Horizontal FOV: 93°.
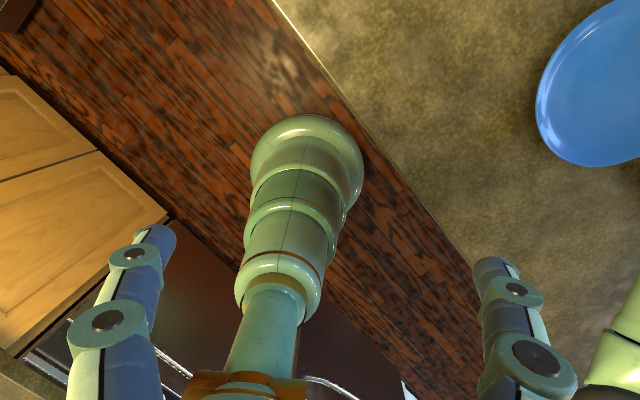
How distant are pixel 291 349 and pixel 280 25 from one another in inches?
45.56

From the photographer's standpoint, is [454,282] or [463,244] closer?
[463,244]

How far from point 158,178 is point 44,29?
27.80 inches

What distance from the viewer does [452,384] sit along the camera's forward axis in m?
1.898

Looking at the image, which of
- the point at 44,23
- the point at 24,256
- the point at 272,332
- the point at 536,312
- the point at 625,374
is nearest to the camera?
the point at 536,312

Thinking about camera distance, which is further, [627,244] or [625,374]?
[627,244]

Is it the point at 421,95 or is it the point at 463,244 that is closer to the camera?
the point at 421,95

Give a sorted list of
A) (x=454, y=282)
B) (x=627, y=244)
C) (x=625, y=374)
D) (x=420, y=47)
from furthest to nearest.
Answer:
(x=454, y=282), (x=627, y=244), (x=420, y=47), (x=625, y=374)

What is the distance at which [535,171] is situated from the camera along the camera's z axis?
1.412 feet

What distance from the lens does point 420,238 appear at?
4.944 feet

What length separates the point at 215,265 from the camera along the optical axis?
1.418 metres

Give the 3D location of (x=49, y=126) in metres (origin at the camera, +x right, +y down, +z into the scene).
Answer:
(-1.039, -0.282, 1.161)

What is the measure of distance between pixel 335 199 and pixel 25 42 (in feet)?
4.744

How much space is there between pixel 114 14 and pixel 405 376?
2.368 m

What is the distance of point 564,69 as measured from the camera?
1.216 ft

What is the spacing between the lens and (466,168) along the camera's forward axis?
1.419 feet

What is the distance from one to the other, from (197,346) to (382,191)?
3.231ft

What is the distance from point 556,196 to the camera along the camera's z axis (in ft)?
1.456

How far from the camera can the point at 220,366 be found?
1.115 m

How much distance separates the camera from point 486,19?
1.186 ft

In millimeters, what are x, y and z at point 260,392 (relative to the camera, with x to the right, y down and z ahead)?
(-67, 218, 342)

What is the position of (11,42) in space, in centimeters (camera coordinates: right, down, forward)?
(-125.6, -64.1, 123.1)

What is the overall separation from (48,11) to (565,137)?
1.722m
